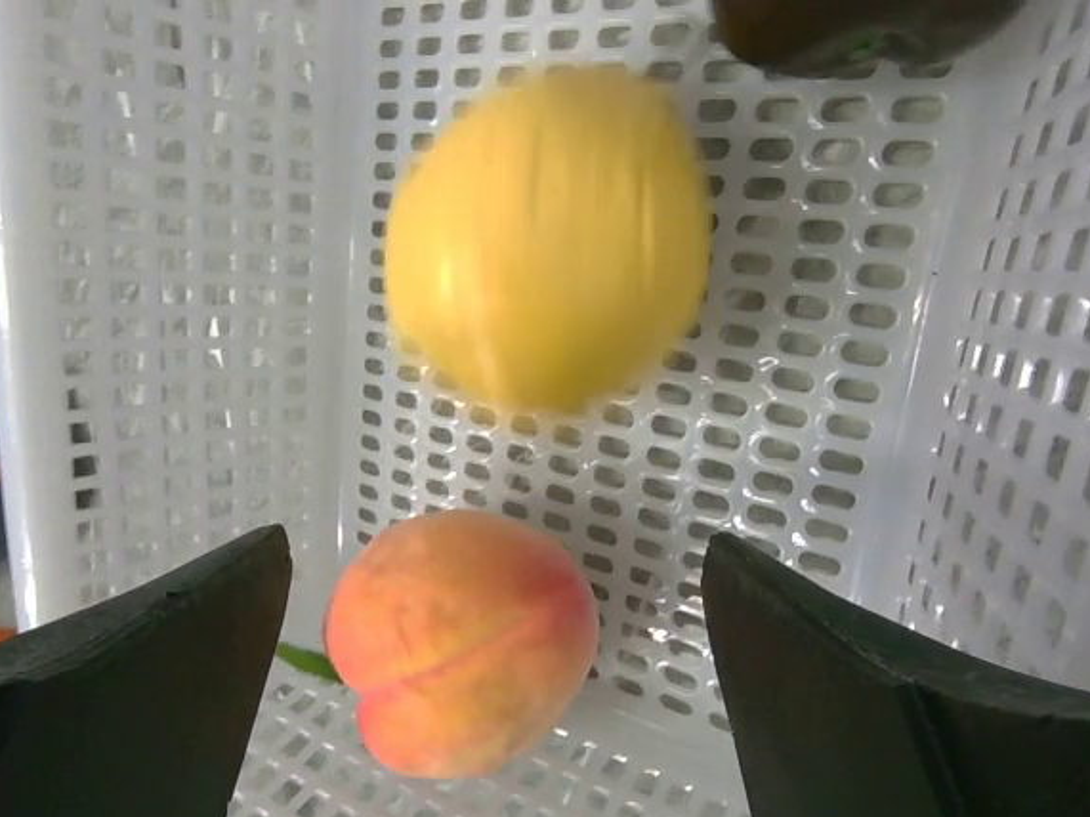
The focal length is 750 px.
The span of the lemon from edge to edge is 7.4 cm.
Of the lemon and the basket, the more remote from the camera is the basket.
